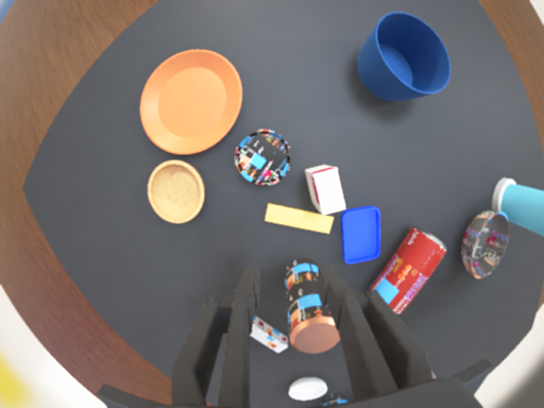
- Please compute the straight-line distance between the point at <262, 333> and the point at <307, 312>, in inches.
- about 6.5 inches
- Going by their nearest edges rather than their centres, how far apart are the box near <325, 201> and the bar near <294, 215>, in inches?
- about 0.5 inches
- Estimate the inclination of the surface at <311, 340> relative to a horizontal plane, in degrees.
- about 0°
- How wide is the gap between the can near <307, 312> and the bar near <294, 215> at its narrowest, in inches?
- about 1.7 inches
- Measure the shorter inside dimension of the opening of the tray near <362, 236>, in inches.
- about 2.0 inches
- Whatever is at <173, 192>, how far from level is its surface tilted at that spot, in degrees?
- about 0°
